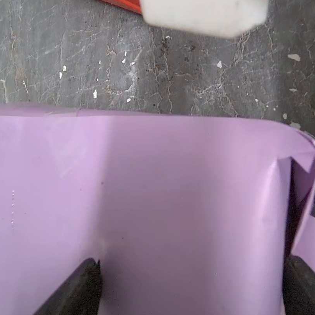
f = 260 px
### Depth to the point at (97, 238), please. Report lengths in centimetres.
9.9 centimetres

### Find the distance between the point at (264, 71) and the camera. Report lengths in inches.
5.6 inches

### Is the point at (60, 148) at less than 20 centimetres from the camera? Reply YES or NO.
YES

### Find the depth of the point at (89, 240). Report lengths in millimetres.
102 millimetres

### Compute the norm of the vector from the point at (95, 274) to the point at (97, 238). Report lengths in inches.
0.4 inches

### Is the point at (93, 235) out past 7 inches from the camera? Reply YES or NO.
NO

